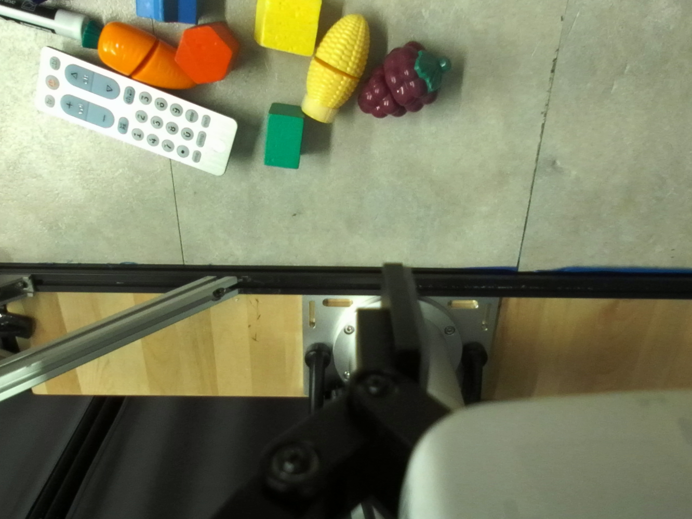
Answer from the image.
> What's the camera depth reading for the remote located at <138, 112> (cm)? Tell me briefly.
It's roughly 41.8 cm from the lens.
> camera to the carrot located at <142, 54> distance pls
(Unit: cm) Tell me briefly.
39.4 cm.
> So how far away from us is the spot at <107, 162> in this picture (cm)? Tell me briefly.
I'd estimate 46.1 cm.
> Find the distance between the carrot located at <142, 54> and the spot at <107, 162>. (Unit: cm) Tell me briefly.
Just about 10.8 cm.
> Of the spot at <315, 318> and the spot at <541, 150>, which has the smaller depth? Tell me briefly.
The spot at <541, 150> is closer.
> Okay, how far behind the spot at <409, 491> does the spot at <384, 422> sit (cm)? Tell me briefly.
Looks like 2.3 cm.
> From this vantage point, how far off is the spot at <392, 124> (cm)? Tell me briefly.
The camera is 45.2 cm from the spot at <392, 124>.
